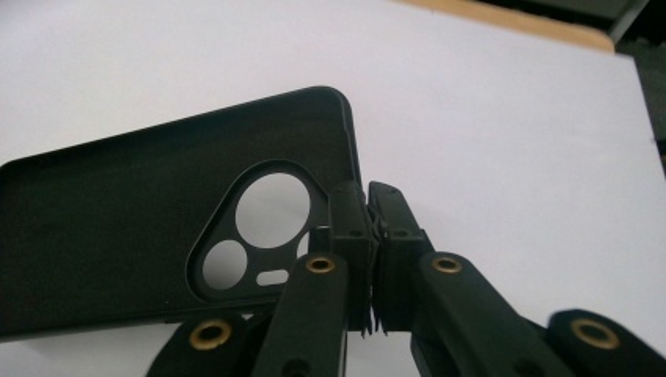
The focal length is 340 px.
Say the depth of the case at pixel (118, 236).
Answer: Roughly 0.128 m.
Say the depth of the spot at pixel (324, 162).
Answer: Roughly 0.121 m.
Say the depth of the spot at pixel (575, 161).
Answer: Roughly 0.241 m.
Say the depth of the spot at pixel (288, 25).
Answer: Roughly 0.330 m.
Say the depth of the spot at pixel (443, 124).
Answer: Roughly 0.256 m.
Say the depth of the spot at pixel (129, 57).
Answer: Roughly 0.282 m.
